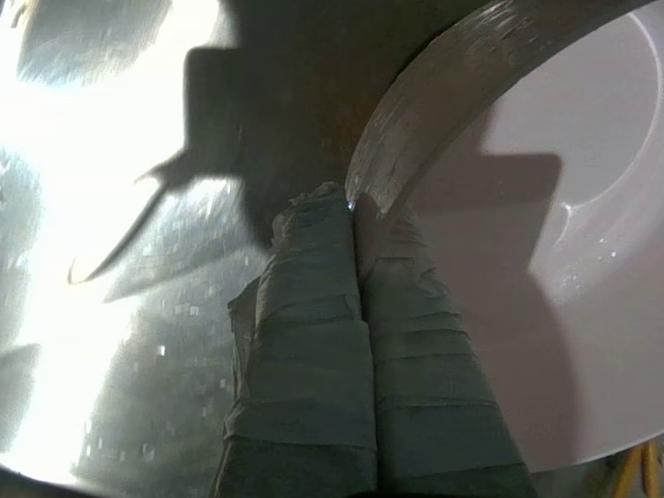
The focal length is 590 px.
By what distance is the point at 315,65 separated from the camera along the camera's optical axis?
0.27 metres

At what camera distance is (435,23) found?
0.885ft

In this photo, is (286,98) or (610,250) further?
(286,98)

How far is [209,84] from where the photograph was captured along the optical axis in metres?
0.26

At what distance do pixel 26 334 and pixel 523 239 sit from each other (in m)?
0.23

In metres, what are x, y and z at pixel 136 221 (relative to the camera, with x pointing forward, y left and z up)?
(0.274, 0.093, 0.013)

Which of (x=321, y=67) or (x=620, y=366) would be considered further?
(x=321, y=67)

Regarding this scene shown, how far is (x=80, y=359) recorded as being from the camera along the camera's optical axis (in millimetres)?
283

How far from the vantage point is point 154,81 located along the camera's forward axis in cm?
25.9

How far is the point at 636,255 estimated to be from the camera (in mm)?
190

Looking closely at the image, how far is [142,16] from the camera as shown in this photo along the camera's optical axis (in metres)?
0.25

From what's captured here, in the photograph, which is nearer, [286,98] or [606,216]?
[606,216]

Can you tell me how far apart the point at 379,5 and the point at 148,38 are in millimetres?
103

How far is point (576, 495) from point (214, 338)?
249mm

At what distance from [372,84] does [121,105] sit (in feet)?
0.38

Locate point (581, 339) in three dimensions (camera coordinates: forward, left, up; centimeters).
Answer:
(19.4, -7.9, -2.9)

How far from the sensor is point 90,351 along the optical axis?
0.28 meters

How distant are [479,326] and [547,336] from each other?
0.02 meters

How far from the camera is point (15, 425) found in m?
0.28

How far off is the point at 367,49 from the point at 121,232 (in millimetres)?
143

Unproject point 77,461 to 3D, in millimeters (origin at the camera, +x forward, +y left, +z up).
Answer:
(292, 130, -109)
